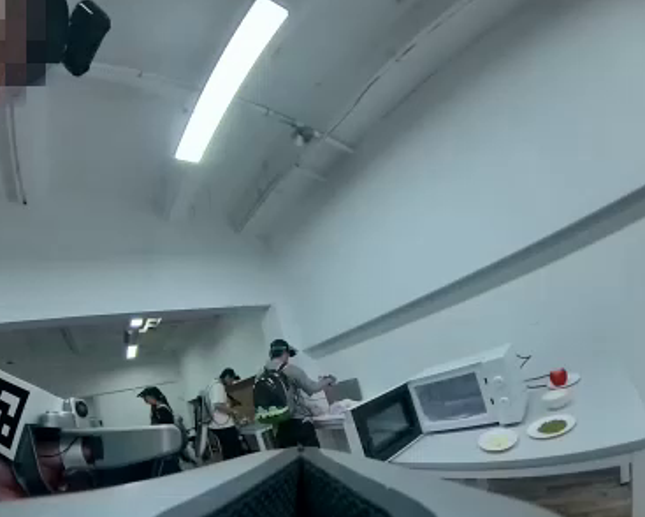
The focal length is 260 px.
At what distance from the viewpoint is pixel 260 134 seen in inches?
98.21

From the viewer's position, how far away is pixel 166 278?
2582 mm

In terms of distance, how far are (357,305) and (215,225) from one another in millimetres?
2036

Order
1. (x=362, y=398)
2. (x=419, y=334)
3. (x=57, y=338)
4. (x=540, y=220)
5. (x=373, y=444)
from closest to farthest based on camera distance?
(x=373, y=444) < (x=540, y=220) < (x=419, y=334) < (x=362, y=398) < (x=57, y=338)

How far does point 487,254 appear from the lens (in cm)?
177.3

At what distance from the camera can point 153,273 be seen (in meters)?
2.520

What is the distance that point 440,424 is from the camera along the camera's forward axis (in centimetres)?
92.4

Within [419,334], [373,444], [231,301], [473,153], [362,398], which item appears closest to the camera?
[373,444]

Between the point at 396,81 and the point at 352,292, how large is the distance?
6.449ft

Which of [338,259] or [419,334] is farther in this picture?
[338,259]

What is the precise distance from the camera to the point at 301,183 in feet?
9.926

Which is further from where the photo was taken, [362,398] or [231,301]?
[231,301]

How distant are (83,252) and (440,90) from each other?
3.562 m

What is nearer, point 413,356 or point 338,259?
point 413,356

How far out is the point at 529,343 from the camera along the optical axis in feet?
5.180

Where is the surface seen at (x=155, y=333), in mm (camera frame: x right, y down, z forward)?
(-3351, 1369, 4591)

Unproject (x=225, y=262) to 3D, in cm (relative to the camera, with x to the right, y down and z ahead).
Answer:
(-117.5, 2.6, 315.4)

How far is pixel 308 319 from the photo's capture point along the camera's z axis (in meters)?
3.055

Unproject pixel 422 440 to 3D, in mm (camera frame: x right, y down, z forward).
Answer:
(437, 734, 905)

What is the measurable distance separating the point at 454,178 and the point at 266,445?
3.277m

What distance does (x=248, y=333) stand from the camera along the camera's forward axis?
3.977m

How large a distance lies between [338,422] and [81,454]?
2385 mm

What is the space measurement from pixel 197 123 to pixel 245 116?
2.341ft
